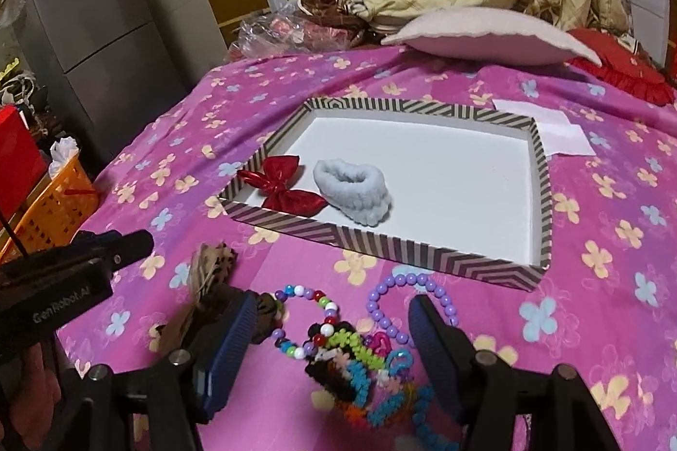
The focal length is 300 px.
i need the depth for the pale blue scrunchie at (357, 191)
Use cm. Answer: I'd estimate 25.6 centimetres.
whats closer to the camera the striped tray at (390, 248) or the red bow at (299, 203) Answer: The striped tray is the nearer one.
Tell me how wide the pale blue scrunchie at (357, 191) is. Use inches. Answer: I'd say 2.0 inches.
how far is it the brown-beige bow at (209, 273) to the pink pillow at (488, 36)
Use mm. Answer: The distance is about 554 millimetres.
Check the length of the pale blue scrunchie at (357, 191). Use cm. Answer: That's around 7.3 centimetres.
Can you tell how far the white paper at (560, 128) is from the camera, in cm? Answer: About 30.6 centimetres from the camera.
